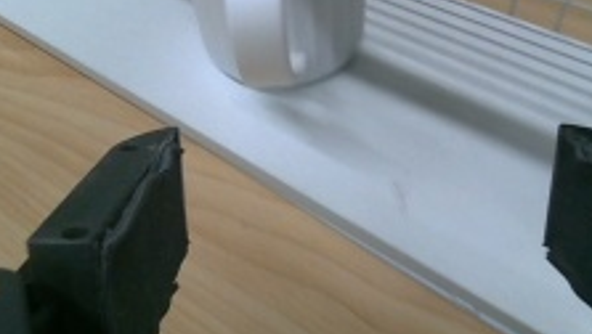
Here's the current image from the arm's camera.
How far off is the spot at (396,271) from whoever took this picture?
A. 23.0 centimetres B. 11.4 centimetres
A.

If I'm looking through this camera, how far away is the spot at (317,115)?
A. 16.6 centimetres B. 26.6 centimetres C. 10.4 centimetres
B.

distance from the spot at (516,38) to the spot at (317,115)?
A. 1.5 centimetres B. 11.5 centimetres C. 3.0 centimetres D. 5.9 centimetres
B.

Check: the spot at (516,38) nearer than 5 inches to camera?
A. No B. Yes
A.

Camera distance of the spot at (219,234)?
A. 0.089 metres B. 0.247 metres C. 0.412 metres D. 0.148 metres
B.

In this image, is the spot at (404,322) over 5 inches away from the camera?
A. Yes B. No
A.

